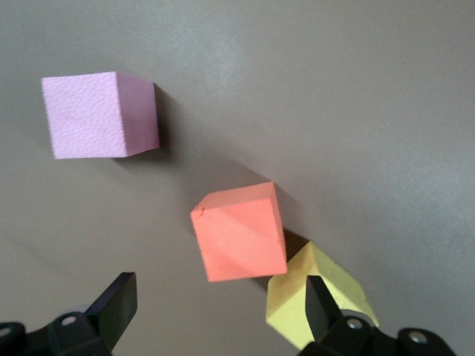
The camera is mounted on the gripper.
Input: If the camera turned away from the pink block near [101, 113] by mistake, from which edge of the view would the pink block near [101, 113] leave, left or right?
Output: left
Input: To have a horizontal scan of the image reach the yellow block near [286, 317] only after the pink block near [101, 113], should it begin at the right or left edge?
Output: left
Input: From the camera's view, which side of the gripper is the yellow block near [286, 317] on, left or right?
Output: right
